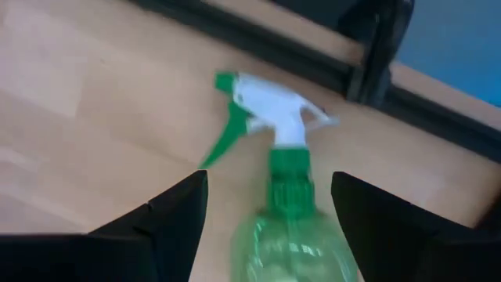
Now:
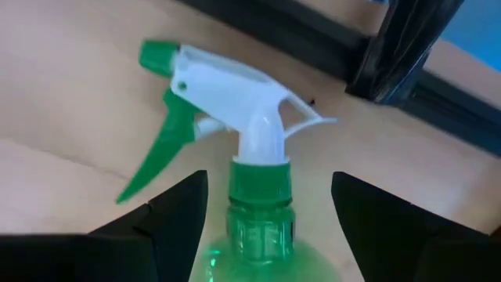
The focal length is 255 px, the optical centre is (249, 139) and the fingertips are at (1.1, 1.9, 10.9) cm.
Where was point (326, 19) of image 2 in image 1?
[327, 57]
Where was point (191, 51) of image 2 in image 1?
[245, 76]
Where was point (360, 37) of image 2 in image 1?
[349, 66]
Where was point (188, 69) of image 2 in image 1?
[244, 87]
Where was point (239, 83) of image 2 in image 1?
[275, 94]
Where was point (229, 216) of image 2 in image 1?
[269, 186]
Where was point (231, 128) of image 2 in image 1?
[271, 125]
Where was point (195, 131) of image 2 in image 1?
[247, 127]
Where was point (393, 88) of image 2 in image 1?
[371, 94]
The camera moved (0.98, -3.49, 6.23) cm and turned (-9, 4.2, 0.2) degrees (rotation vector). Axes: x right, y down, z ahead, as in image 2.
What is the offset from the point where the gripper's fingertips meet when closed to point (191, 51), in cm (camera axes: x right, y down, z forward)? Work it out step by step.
In image 1: (245, 76)
Lens distortion: small
With the camera's turn undone = (245, 76) rotated by (9, -4.2, -0.2) degrees = (225, 31)
Disparity in x = 225 − 191 = 34 px
Pixels from centre = 225 − 249 = -24 px
Depth = (focal length × move right − pixels from centre × move ahead) ÷ disparity = (255 × 0.98 − (-24) × 6.23) ÷ 34 = (249.9 − (-149.52)) ÷ 34 = 399.42 ÷ 34 = 11.7 cm
Right of the camera = (x − centre x) × depth ÷ focal length = (191 − 249) × 11.7 ÷ 255 = -2.7 cm
Down from the camera = (y − centre y) × depth ÷ focal length = (51 − 139) × 11.7 ÷ 255 = -4.0 cm
From the fingertips = (right, down, depth) − fingertips = (-2.7, -4.0, 11.7) − (1.1, 1.9, 10.9) = (-3.8, -5.9, 0.8) cm
If I closed now, would that point be between the fingertips? no
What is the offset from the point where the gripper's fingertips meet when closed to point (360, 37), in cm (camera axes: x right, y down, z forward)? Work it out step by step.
In image 1: (349, 66)
Lens distortion: small
With the camera's turn undone = (349, 66) rotated by (9, -4.2, -0.2) degrees = (333, 23)
Disparity in x = 333 − 360 = -27 px
Pixels from centre = 333 − 249 = 84 px
Depth = (focal length × move right − pixels from centre × move ahead) ÷ disparity = (255 × 0.98 − 84 × 6.23) ÷ (-27) = (249.9 − 523.32) ÷ (-27) = -273.42 ÷ (-27) = 10.1 cm
Right of the camera = (x − centre x) × depth ÷ focal length = (360 − 249) × 10.1 ÷ 255 = 4.4 cm
Down from the camera = (y − centre y) × depth ÷ focal length = (37 − 139) × 10.1 ÷ 255 = -4.0 cm
From the fingertips = (right, down, depth) − fingertips = (4.4, -4.0, 10.1) − (1.1, 1.9, 10.9) = (3.3, -5.9, -0.8) cm
If I closed now, would that point be between the fingertips? no
